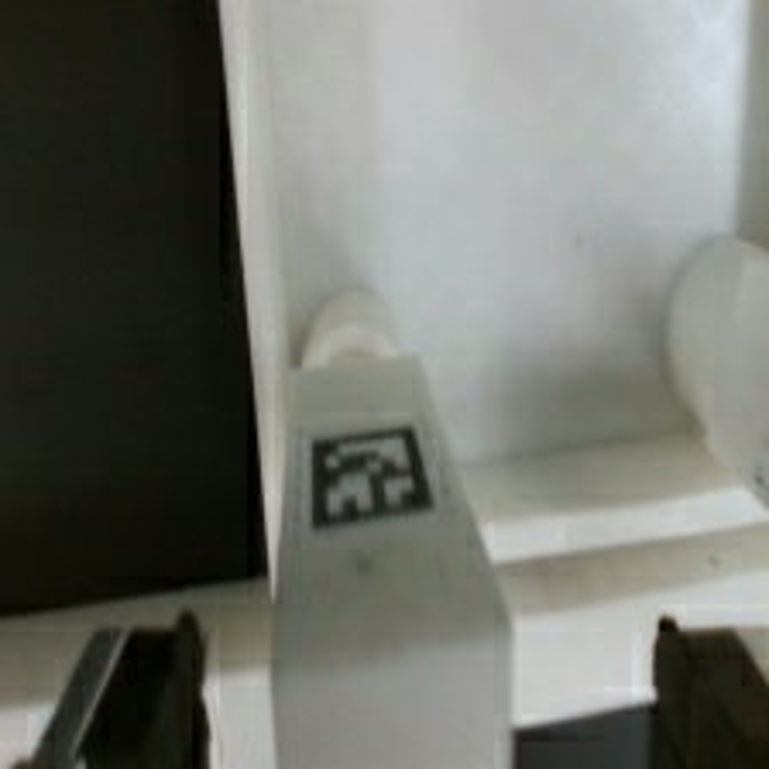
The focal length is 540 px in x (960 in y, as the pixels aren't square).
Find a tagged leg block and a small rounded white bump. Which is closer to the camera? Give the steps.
Tagged leg block: pixel (372, 516), depth ≈ 9.0 cm
Small rounded white bump: pixel (345, 334), depth ≈ 14.6 cm
Depths: 9.0 < 14.6
Closer: tagged leg block
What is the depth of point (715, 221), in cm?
16.9
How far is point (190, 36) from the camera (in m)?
0.15
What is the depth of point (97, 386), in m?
0.17
